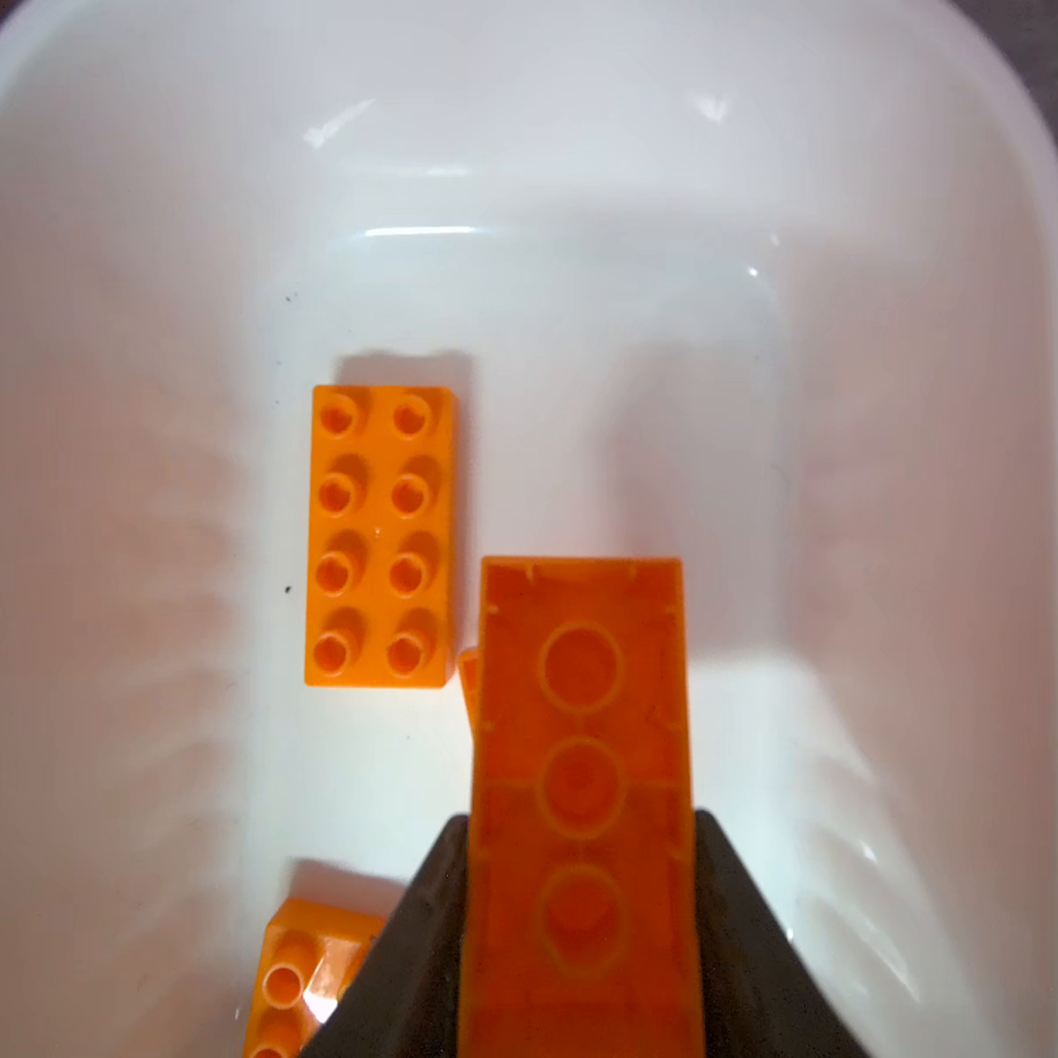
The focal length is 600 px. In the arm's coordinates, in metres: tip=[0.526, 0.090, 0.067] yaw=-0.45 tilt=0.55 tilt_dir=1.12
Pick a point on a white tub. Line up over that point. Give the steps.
White tub: at (707, 229)
Going straight down, the gripper lands at: (564, 852)
Offset right in the image ≈ 0.032 m
Offset up in the image ≈ 0.115 m
Image right, in the arm's axes = (cos(yaw), sin(yaw)) = (cos(-0.45), sin(-0.45)) = (0.900, -0.435)
Image up, in the arm's axes = (-sin(yaw), cos(yaw)) = (0.435, 0.900)
Move = offset right * image right + offset up * image up = 0.032 * (0.900, -0.435) + 0.115 * (0.435, 0.900) = (0.079, 0.090) m
Goal = tip + move = (0.526, 0.090) + (0.079, 0.090) = (0.605, 0.180) m
Length of the move = sqrt(0.079^2 + 0.090^2) = 0.120 m
Lined up before the move (within 0.02 m)? 0.120 >= 0.02, so no
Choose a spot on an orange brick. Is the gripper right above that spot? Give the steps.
Orange brick: at (383, 431)
Going straight down, the gripper lands at: (564, 852)
Offset right in the image ≈ -0.041 m
Offset up in the image ≈ 0.070 m
Image right, in the arm's axes = (cos(yaw), sin(yaw)) = (cos(-0.45), sin(-0.45)) = (0.900, -0.435)
Image up, in the arm's axes = (-sin(yaw), cos(yaw)) = (0.435, 0.900)
Move = offset right * image right + offset up * image up = -0.041 * (0.900, -0.435) + 0.070 * (0.435, 0.900) = (-0.006, 0.081) m
Goal = tip + move = (0.526, 0.090) + (-0.006, 0.081) = (0.520, 0.171) m
Length of the move = sqrt((-0.006)^2 + 0.081^2) = 0.081 m
Lined up (within 0.02 m)? 0.081 >= 0.02, so no
